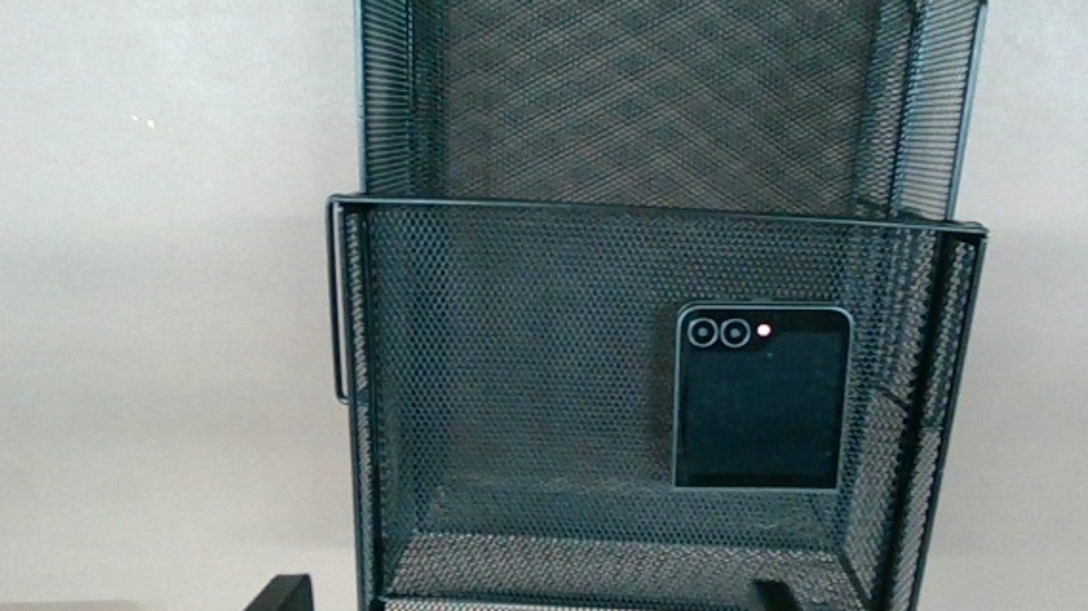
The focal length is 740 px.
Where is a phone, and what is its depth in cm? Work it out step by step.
Pixel: (762, 369)
Opposite edges: (760, 487), (764, 304)
Span in the image = √((764 − 760)² + (487 − 304)²) = 183 px
True span ≈ 7.9 cm
Depth = focal length × true span ÷ span in the image = 740 × 7.9 ÷ 183 = 31.9 cm
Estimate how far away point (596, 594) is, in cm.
35.8
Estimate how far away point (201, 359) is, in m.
0.46
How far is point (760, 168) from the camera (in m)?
0.42
